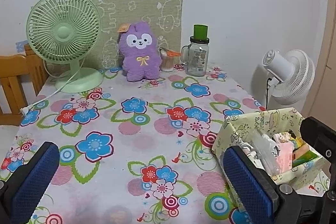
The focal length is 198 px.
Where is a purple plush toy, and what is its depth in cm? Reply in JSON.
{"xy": [139, 53], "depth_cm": 68.1}
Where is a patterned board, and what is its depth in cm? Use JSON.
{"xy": [163, 14], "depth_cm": 75.0}
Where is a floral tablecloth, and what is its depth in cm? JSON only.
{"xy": [138, 128], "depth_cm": 47.1}
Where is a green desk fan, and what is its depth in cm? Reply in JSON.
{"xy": [64, 37], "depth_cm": 50.4}
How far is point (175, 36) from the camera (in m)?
0.800
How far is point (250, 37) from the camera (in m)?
0.846
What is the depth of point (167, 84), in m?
0.676
